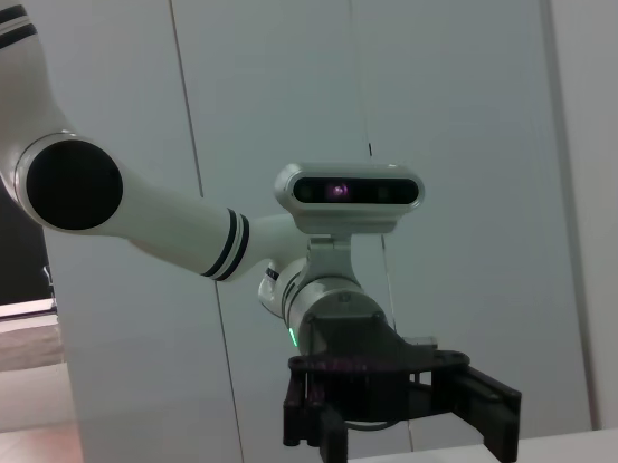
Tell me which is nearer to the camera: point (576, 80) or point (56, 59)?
point (576, 80)

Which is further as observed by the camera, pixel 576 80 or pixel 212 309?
pixel 212 309

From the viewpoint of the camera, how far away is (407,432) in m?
1.482

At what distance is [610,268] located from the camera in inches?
49.44

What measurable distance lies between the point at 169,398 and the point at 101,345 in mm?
201

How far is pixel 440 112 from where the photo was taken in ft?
4.675

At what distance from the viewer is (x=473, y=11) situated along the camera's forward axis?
1.399m

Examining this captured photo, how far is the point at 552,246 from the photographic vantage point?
55.11 inches

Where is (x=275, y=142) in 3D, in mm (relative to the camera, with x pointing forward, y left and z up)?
(1489, 74, 197)

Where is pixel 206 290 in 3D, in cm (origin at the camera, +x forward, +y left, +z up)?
(153.7, 23.4, -13.5)

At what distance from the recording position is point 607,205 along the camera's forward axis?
123.5 cm

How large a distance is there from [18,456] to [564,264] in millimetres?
2578

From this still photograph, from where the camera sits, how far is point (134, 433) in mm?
1579

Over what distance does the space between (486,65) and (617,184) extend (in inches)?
14.97

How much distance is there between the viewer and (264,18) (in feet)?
4.830

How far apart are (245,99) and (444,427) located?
2.753 feet

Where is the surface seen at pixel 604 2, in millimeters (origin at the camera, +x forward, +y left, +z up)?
(1149, -495, 384)

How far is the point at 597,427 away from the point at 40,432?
2750 mm

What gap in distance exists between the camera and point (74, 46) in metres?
1.528

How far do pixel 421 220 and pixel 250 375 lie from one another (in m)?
0.523
